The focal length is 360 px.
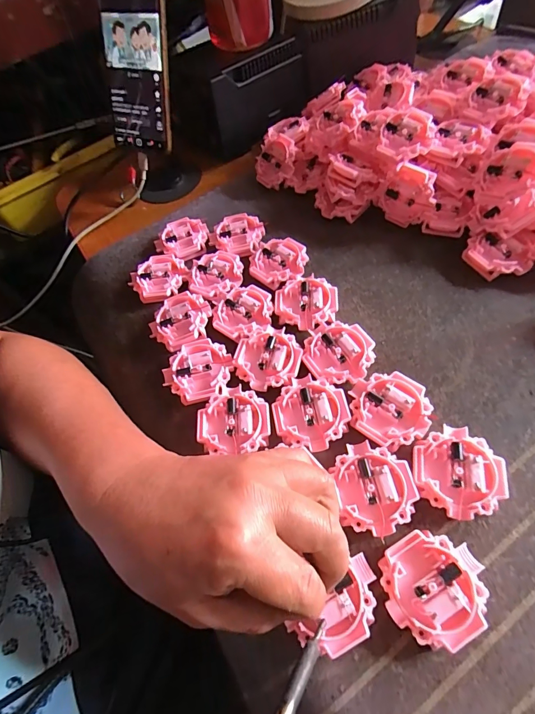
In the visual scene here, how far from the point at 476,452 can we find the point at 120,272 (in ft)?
1.15

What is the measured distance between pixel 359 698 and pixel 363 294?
27.0 centimetres

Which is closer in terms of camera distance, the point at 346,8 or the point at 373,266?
the point at 373,266

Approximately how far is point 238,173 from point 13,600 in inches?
17.80

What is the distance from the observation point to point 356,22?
455mm

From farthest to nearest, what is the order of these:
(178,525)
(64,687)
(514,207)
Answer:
1. (514,207)
2. (64,687)
3. (178,525)

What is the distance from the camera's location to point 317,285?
1.029 ft

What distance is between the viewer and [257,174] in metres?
0.42

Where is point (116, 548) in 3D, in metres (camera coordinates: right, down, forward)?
(-0.074, 0.094, 0.179)

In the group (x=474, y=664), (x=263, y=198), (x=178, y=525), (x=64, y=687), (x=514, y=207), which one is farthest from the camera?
(x=263, y=198)

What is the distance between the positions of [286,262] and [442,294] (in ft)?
0.46

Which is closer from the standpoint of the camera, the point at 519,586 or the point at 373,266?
the point at 519,586

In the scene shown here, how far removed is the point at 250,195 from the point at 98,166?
0.799 feet

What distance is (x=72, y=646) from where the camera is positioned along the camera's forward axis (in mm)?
246

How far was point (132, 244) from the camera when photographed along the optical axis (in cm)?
39.7

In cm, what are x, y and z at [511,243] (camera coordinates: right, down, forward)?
(20.6, -9.6, 30.7)

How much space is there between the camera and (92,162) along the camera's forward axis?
1.665 ft

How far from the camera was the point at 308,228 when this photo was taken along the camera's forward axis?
1.232ft

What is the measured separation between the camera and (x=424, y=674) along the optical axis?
0.19 metres

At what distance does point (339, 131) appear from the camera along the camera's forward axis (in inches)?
14.58

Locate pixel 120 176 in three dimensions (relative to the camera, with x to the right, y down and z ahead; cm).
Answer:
(-18.2, -22.3, 45.1)

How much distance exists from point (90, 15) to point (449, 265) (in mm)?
466
